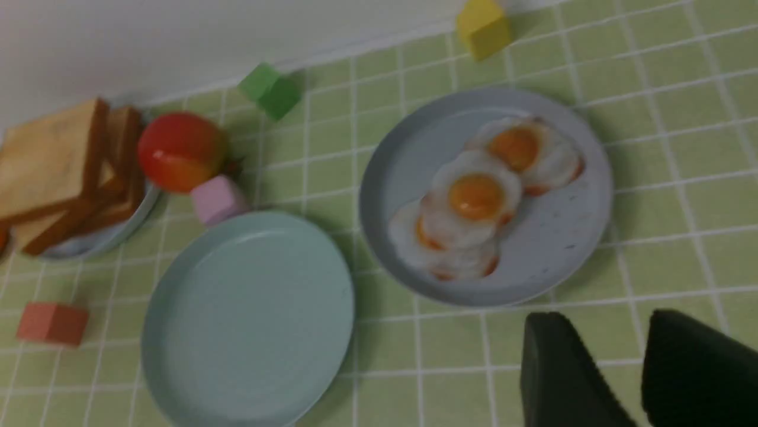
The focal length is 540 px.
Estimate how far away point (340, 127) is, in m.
0.494
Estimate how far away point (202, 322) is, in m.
0.447
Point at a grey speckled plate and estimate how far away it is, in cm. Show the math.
Pixel: (553, 233)
Edges: (364, 173), (608, 221)
Size in pixels = √((608 − 364)² + (221 − 173)²) = 249 px
Physical size ≈ 18.8 cm
Depth = focal length × physical size / size in pixels = 540 × 18.8 / 249 = 40.8 cm
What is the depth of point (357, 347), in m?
0.398
